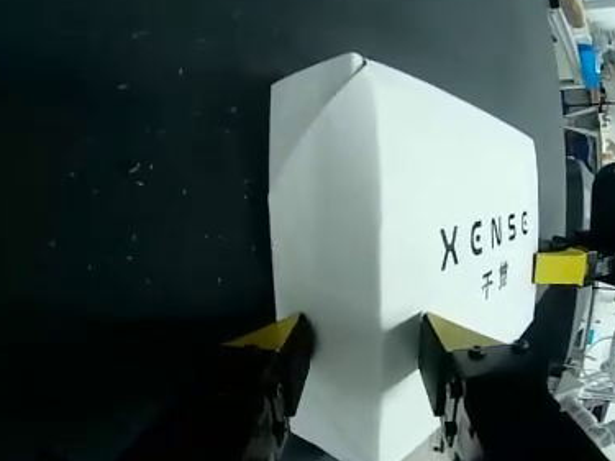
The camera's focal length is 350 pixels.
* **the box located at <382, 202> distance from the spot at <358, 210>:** 0.7cm
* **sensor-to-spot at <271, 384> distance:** 8.1cm
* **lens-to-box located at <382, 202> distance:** 9.5cm
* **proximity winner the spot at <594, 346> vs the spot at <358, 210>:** The spot at <358, 210>
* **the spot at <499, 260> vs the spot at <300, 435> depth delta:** 3.7cm
